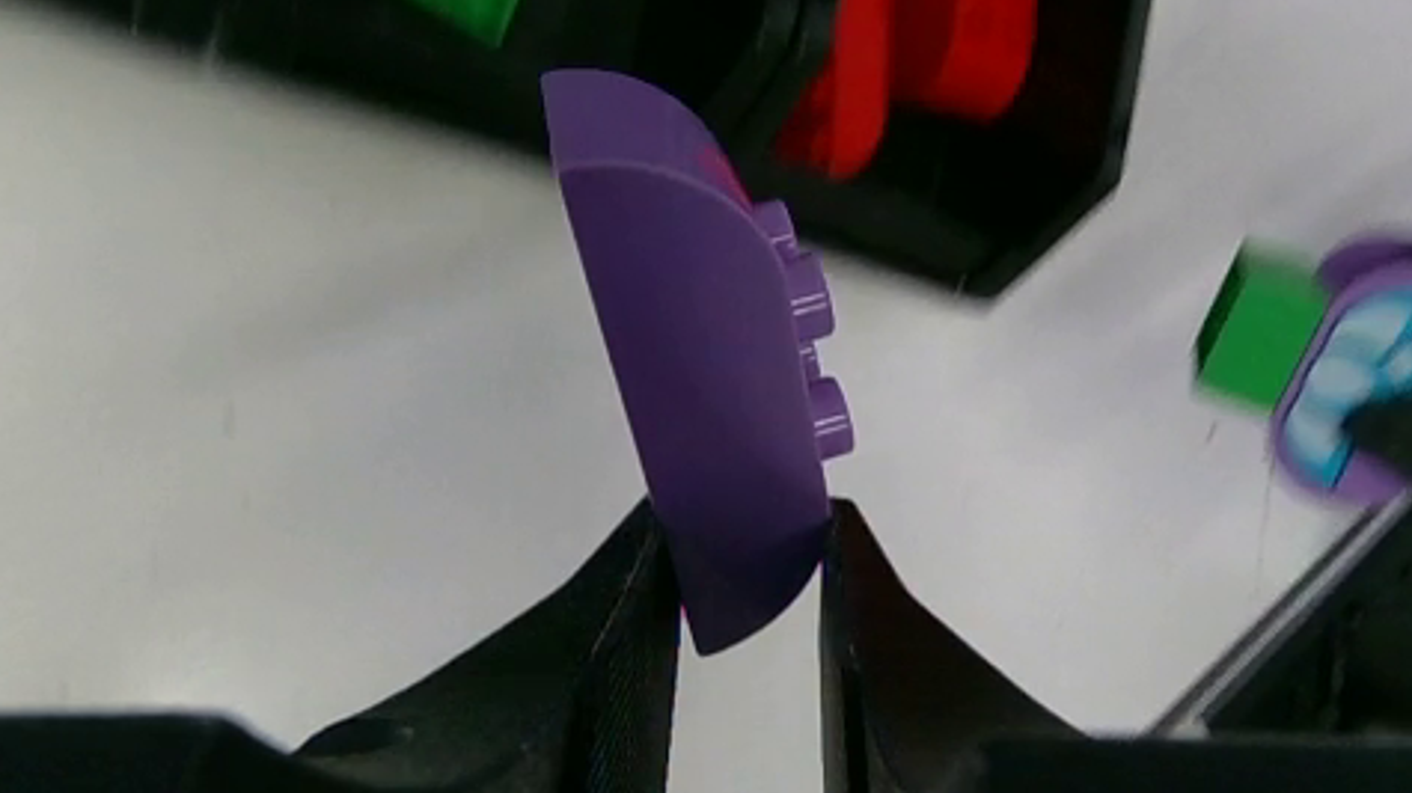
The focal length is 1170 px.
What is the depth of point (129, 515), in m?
0.283
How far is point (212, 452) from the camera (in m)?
0.292
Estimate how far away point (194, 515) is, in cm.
29.1
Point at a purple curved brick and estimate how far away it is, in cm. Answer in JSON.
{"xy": [711, 295], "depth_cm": 11.4}
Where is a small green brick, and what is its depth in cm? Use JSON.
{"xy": [1270, 307], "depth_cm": 26.8}
